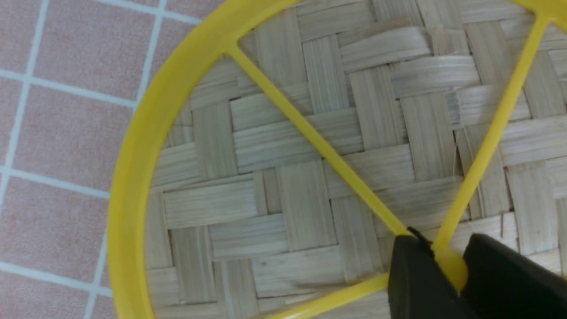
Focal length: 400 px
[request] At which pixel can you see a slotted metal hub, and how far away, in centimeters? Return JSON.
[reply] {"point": null, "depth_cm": null}
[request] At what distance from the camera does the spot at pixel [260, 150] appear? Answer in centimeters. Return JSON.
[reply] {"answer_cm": 14.7}
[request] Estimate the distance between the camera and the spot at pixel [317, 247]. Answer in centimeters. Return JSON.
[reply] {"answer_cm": 13.9}
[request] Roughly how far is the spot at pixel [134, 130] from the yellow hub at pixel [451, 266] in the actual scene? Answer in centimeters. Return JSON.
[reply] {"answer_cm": 12.0}
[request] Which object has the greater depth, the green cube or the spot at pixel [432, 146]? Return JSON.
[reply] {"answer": null}
